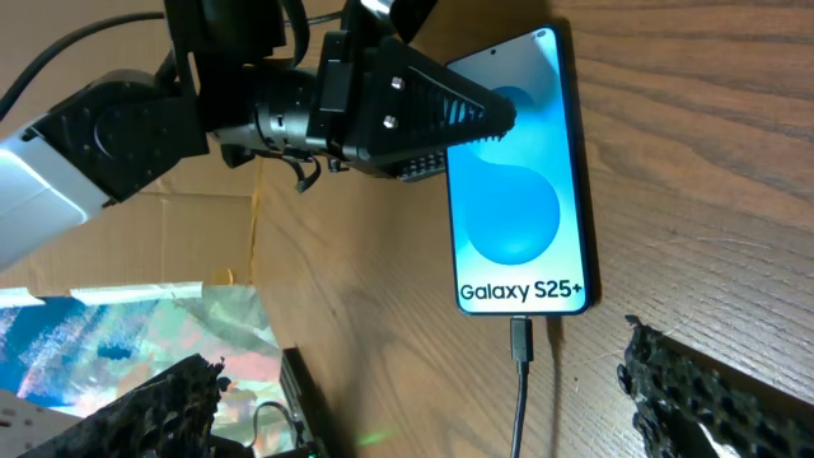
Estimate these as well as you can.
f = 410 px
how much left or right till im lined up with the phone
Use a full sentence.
The left/right gap between the gripper fingers and the phone measures 6 cm right.
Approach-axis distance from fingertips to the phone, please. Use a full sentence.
The approach-axis offset between the TCP and the phone is 15 cm.
